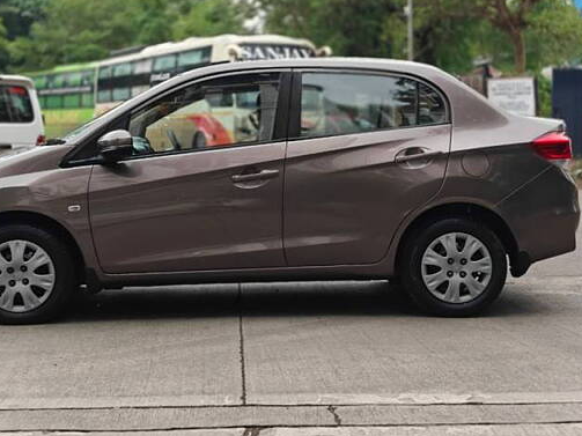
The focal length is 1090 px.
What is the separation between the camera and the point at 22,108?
49.4ft

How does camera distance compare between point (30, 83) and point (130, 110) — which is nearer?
point (130, 110)

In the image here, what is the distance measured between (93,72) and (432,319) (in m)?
25.1

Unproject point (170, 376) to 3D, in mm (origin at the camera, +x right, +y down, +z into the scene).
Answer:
(-596, 785, 5378)

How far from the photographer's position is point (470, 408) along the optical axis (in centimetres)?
478

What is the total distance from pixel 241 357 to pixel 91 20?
1744 inches

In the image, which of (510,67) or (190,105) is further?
(510,67)

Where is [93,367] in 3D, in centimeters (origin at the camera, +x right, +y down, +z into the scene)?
(-102, 77, 559)

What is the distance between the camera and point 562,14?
105 ft

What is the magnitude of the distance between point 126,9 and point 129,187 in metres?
44.4

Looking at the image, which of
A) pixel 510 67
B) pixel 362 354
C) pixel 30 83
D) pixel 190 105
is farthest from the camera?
pixel 510 67

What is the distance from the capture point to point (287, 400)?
4.92m

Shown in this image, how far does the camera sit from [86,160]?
669 centimetres

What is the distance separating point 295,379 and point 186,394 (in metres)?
0.57

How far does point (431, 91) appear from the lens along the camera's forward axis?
6937mm

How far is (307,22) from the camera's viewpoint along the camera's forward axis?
40390mm

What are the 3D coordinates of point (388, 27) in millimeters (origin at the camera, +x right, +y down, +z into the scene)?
(3437, -6754, 38535)

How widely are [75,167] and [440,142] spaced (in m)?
2.27

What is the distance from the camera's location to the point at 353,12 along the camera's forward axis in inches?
1519

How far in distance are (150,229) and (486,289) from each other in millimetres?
2113

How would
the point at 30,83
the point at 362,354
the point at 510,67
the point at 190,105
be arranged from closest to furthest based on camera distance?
1. the point at 362,354
2. the point at 190,105
3. the point at 30,83
4. the point at 510,67

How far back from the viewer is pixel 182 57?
84.9 feet
